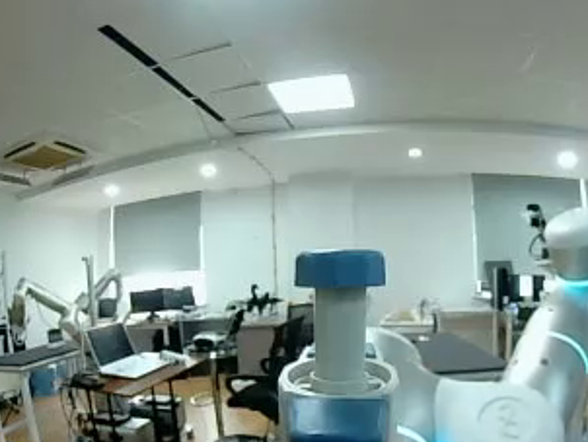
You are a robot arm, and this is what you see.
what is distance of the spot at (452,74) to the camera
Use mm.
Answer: 2783 mm
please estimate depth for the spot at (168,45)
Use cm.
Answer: 231.4 cm
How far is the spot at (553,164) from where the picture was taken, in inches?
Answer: 171.1 in
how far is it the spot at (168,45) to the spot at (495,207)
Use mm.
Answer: 4432 mm
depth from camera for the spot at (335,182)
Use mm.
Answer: 5361 mm
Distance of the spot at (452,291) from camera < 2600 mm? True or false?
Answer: False
